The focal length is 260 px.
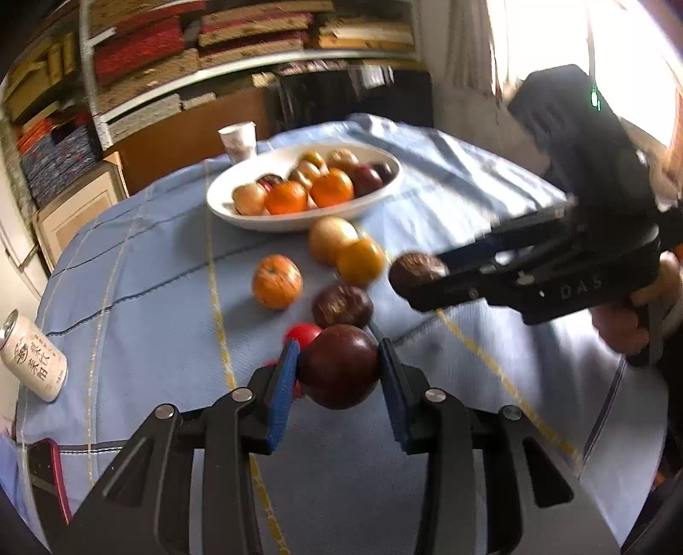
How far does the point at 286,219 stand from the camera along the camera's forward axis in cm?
23.5

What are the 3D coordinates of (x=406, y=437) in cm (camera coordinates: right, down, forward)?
(2.1, 4.8, 6.8)

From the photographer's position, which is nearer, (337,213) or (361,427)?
(361,427)

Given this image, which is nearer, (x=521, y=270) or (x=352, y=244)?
(x=521, y=270)

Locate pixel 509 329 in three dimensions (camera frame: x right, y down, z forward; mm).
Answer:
(132, 37, 168)

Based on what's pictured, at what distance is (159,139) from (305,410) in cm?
137.5

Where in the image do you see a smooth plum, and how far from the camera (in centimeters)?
(342, 369), 10.6 centimeters

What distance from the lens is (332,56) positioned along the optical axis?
1.074m

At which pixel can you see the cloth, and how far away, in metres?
(141,265), 0.269 metres

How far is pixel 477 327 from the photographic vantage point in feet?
0.575

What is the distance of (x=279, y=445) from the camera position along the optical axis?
0.424 ft

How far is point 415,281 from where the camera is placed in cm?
14.9

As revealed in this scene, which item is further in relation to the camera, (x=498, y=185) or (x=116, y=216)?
(x=116, y=216)

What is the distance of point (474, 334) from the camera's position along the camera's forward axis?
0.172m

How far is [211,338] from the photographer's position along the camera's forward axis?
7.41 inches

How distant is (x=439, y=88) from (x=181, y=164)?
5.278ft

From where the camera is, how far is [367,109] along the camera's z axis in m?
1.226

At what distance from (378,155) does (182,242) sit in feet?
1.000

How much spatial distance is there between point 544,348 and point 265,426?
0.635 ft
